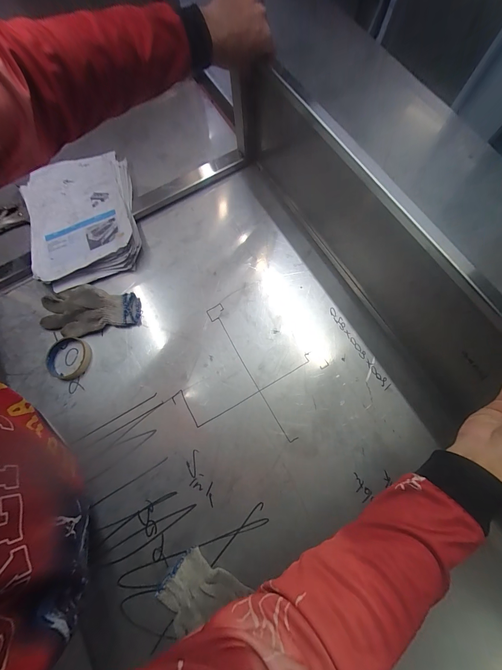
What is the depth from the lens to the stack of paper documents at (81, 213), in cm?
62.3
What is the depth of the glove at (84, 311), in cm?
56.5
